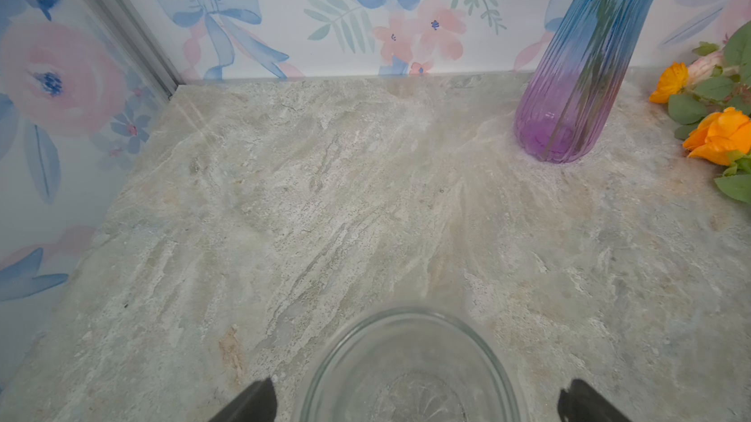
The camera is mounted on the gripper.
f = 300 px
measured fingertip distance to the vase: 0.343 metres
